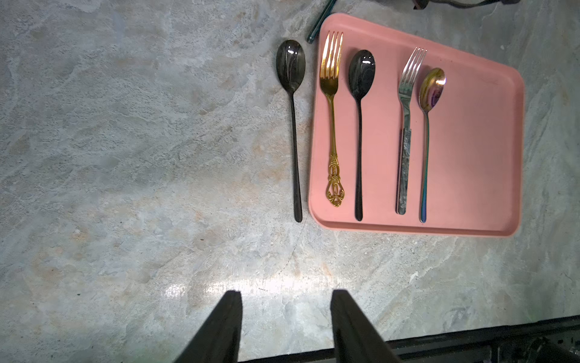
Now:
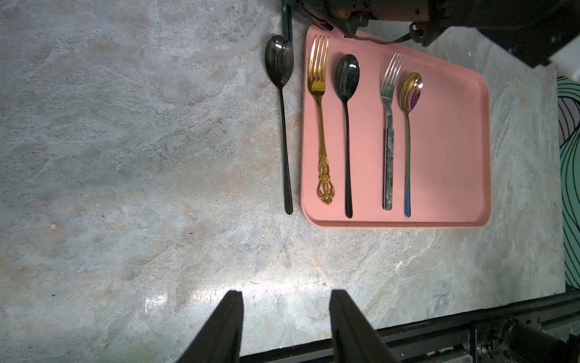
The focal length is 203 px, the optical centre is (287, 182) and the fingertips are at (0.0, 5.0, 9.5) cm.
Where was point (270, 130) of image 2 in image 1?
[280, 137]
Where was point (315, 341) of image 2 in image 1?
[323, 350]
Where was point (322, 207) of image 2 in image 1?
[330, 208]
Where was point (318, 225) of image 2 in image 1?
[326, 227]
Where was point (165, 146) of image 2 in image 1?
[178, 155]
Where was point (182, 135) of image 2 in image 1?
[194, 144]
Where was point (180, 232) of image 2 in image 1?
[192, 238]
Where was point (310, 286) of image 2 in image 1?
[318, 294]
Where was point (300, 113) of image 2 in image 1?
[311, 119]
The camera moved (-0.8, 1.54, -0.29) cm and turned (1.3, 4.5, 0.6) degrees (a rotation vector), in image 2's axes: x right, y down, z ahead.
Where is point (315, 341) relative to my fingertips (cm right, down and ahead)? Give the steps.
Same point in image 1: (323, 350)
Lens distortion: small, but non-square pixels can throw off triangulation
Depth ≈ 27.0 cm
Right of the camera ≈ 3.8 cm
Down from the camera ≈ 19.8 cm
Offset = (right, down, depth) − fingertips = (3.8, 19.8, 27.0) − (0.0, 5.0, 9.5) = (3.8, 14.8, 17.5) cm
Between the fingers? no
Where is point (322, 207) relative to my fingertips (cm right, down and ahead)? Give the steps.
Same point in image 1: (330, 208)
Lens distortion: small
Corrected for the turn = (330, 208) rotated by (-1.3, -4.5, -0.6) degrees = (314, 212)
Shift in x = 314 − 322 = -8 px, too small to triangulate
Depth ≈ 28.1 cm
Right of the camera ≈ 4.8 cm
Down from the camera ≈ 3.2 cm
Offset = (right, down, depth) − fingertips = (4.8, 3.2, 28.1) − (0.0, 5.0, 9.5) = (4.8, -1.8, 18.6) cm
Between the fingers? no
